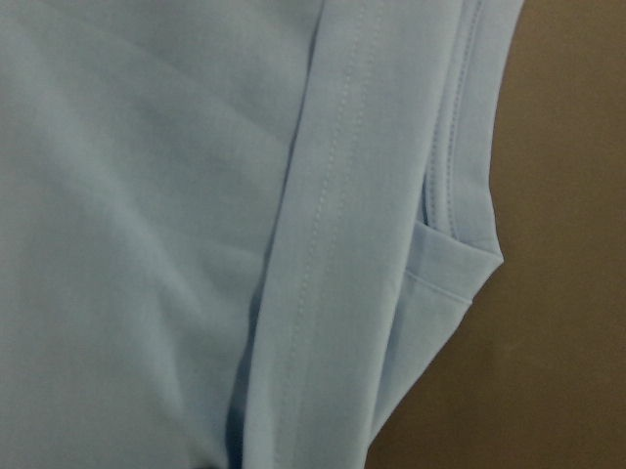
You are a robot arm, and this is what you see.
### Tell me which of the spot at pixel (158,254) and the spot at pixel (569,80) sits nearer to the lens.
spot at pixel (158,254)

### So how far away from us is the spot at pixel (540,96) in this picture (centimeters)? Leave out the unit.
16.7

### Tell me if the spot at pixel (226,404) is nearer to the camera than 6.3 centimeters. (yes/no)
no

### Depth to the spot at pixel (242,86), please. In centimeters, please. Leave out the unit.
14.6

### Estimate how far the spot at pixel (316,78) lies from the spot at pixel (226,404) in the physical scene. In centimeters, please. Leave out the unit.
10.9

### Find the distance between the spot at pixel (316,78) and the camera. In centimeters, please. Leave out the unit.
15.0

### What's the z-distance of the spot at pixel (39,78) from the camera (centimeters)? Leave out the unit.
13.6

### Any idea how far the spot at pixel (540,96) is from the spot at pixel (39,78) (centimeters)? Leave out the unit.
16.9

